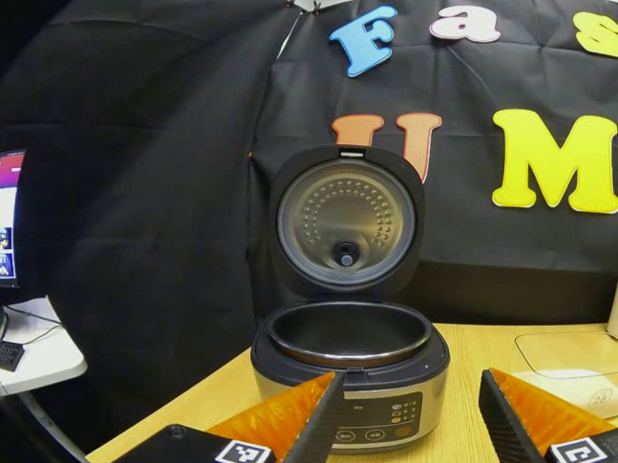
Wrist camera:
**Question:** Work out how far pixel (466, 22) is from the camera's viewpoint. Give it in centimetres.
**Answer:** 62.9 centimetres

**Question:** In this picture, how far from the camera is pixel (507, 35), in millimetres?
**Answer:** 561 millimetres

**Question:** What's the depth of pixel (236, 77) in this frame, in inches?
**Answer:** 35.0 inches

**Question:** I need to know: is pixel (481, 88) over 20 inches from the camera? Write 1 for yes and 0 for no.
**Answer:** 1

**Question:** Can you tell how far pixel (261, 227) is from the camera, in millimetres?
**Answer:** 919 millimetres

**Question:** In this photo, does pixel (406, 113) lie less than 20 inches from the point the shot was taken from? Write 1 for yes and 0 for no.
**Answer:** 0

